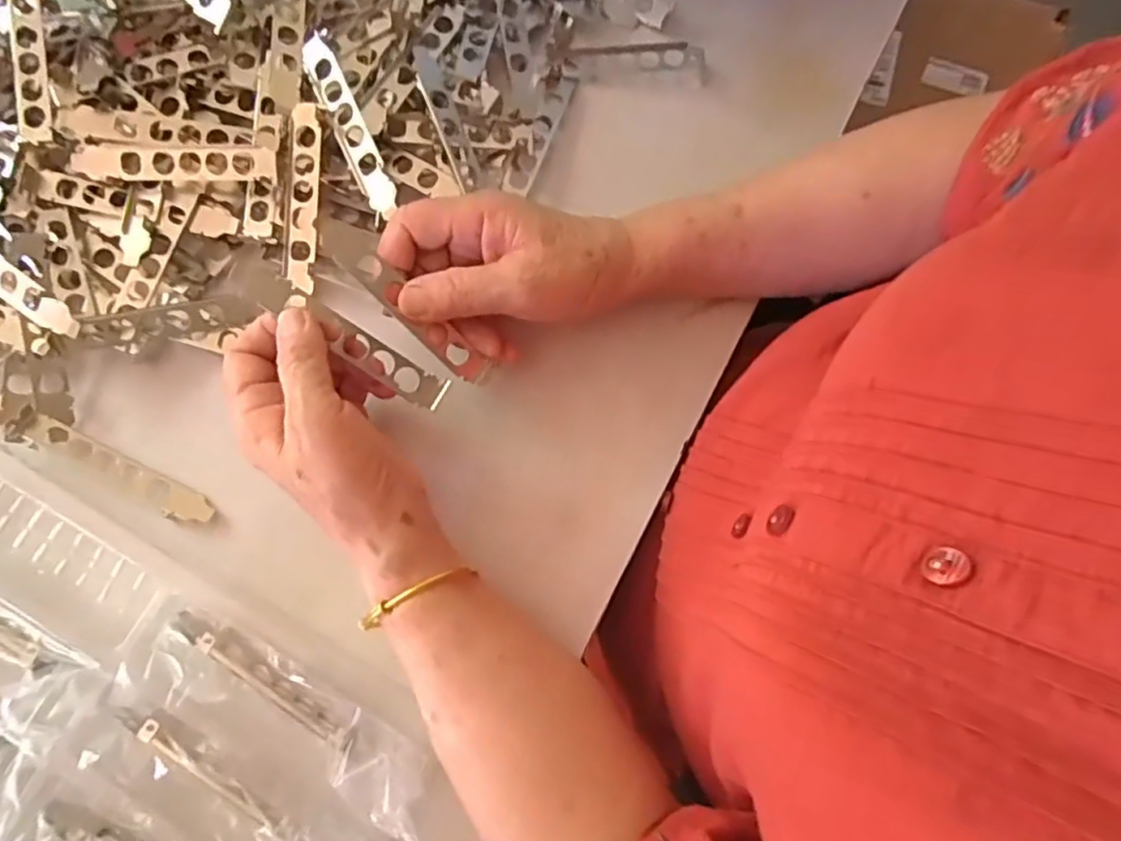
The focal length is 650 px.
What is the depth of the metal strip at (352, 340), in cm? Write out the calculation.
Endpoints: (234, 273), (439, 405)
Real span ≈ 12.7 cm
Span in the image = √((439 − 234)² + (405 − 273)²) = 244 px
Depth = focal length × real span ÷ span in the image = 650 × 12.7 ÷ 244 = 33.8 cm
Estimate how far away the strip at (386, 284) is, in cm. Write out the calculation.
Endpoints: (321, 221), (486, 373)
Real span ≈ 12.2 cm
Span in the image = √((486 − 321)² + (373 − 221)²) = 224 px
Depth = focal length × real span ÷ span in the image = 650 × 12.2 ÷ 224 = 35.4 cm
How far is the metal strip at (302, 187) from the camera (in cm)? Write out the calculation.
Endpoints: (306, 102), (299, 289)
Real span ≈ 11.4 cm
Span in the image = √((306 − 299)² + (289 − 102)²) = 187 px
Depth = focal length × real span ÷ span in the image = 650 × 11.4 ÷ 187 = 39.6 cm
